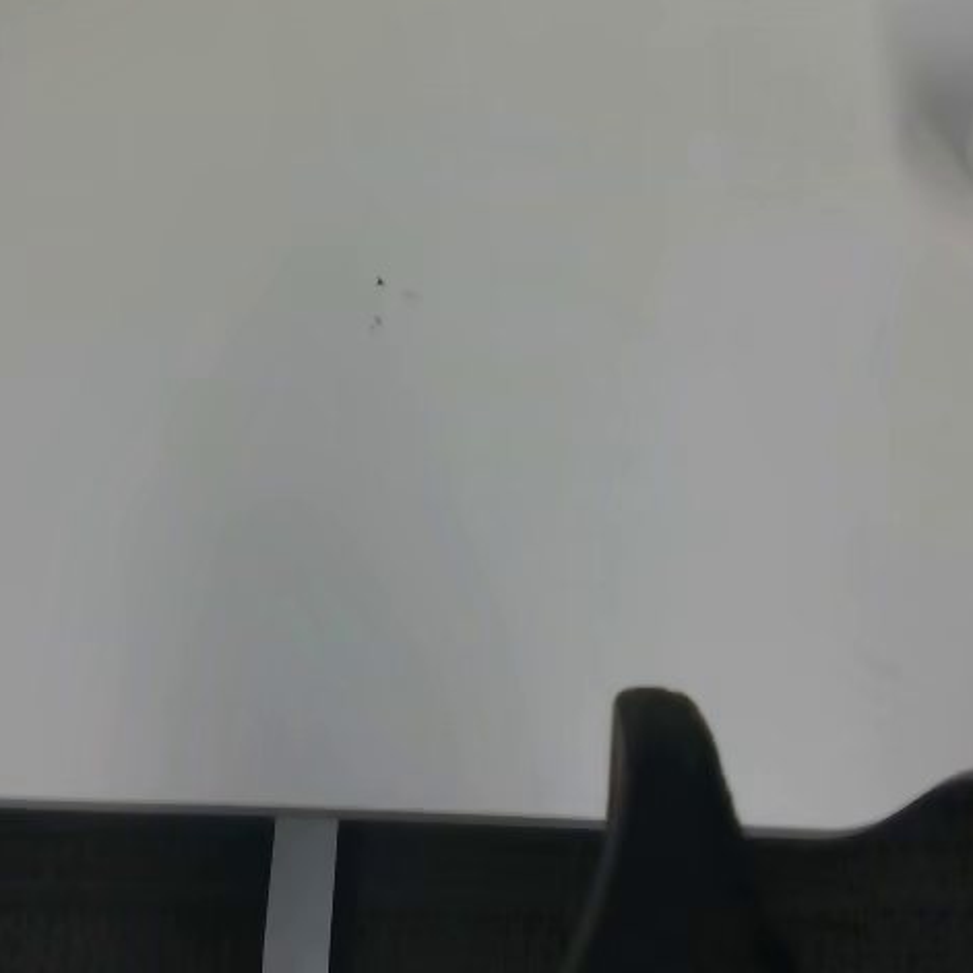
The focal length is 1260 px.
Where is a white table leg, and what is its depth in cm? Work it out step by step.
Pixel: (306, 891)
Edge pixels: (269, 892), (331, 896)
Span in pixels = √((331 - 269)² + (896 - 892)²) = 62 px
Physical span ≈ 6.3 cm
Depth = focal length × physical span / span in pixels = 1260 × 6.3 / 62 = 128.0 cm
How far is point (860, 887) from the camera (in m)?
1.280
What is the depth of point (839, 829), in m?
0.478
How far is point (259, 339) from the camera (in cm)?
57.6
